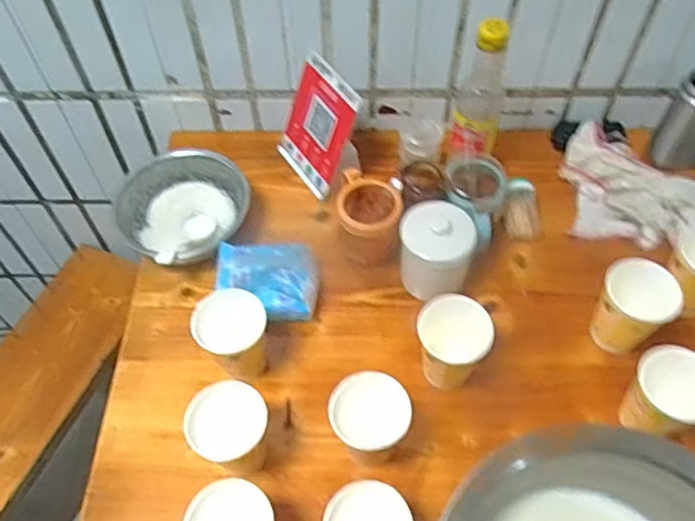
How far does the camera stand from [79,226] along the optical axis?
122.1cm

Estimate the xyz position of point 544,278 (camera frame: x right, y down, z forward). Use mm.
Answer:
(263, 23, 826)

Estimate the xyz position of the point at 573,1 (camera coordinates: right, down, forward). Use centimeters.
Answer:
(28.7, -32.9, 78.8)

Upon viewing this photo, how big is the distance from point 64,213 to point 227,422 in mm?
775

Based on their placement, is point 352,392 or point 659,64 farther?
point 659,64

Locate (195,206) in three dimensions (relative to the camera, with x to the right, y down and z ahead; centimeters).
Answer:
(-21.9, -7.9, 89.5)

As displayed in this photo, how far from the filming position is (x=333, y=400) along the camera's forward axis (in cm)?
61.6

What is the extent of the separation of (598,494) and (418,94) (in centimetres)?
58.4

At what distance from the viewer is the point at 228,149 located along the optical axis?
0.966 m

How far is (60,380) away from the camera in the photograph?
1.042 meters

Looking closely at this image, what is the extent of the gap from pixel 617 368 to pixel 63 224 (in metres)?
1.020

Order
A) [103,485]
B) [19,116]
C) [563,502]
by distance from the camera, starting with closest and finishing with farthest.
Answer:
[563,502], [103,485], [19,116]

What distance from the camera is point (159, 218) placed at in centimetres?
87.5

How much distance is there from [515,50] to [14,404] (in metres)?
0.971

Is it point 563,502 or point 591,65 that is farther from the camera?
point 591,65

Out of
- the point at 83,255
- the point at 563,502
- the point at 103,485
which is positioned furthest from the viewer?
the point at 83,255

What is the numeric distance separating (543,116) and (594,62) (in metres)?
0.096

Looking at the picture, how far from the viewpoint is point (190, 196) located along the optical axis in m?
0.897

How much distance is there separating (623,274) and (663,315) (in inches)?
2.34

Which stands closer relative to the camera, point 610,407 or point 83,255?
point 610,407

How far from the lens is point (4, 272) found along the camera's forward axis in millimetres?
1324

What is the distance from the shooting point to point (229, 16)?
32.59 inches

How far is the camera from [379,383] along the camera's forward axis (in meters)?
0.617
